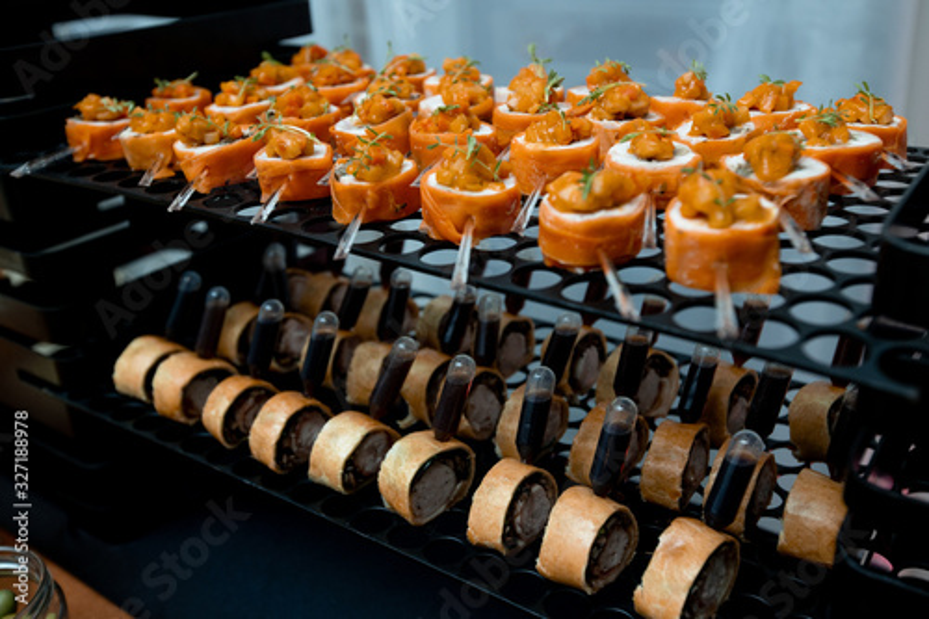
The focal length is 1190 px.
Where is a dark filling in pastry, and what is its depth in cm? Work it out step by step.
Location: (610, 551)
Edge pixels: (595, 588), (625, 513)
Span in pixels = √((625 - 595)² + (588 - 513)²) = 81 px
Actual span ≈ 3.5 cm
Distance from the camera = focal length · actual span / span in pixels = 1190 · 3.5 / 81 = 51.4 cm
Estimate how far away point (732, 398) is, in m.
0.58
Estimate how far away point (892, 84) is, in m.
0.71
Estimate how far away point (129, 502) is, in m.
0.70
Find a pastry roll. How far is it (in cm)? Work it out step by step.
Location: (588, 539)
Edge pixels: (562, 582), (612, 500)
Span in pixels = √((612 - 562)² + (582 - 500)²) = 96 px
Actual span ≈ 4.1 cm
Distance from the camera = focal length · actual span / span in pixels = 1190 · 4.1 / 96 = 50.8 cm
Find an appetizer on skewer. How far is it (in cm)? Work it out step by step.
Location: (721, 235)
Edge pixels: (679, 190), (775, 290)
Span in pixels = √((775 - 679)² + (290 - 190)²) = 139 px
Actual span ≈ 5.2 cm
Distance from the camera = focal length · actual span / span in pixels = 1190 · 5.2 / 139 = 44.5 cm
